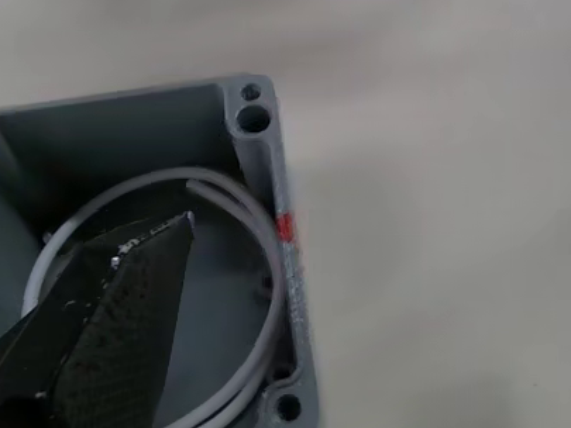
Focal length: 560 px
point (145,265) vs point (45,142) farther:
Point (45,142)
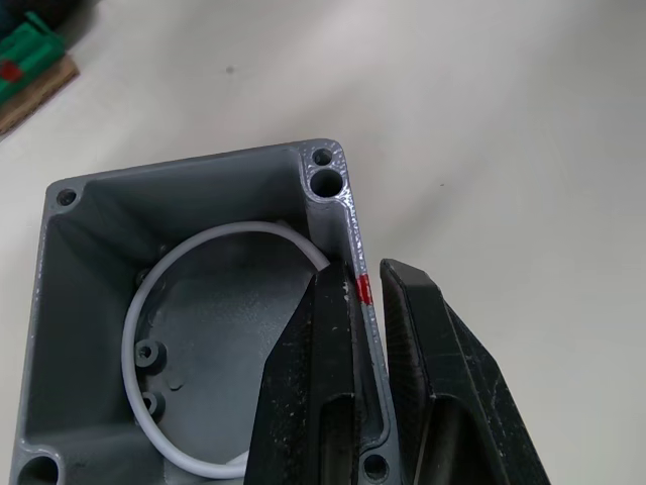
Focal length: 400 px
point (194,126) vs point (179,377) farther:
Point (194,126)
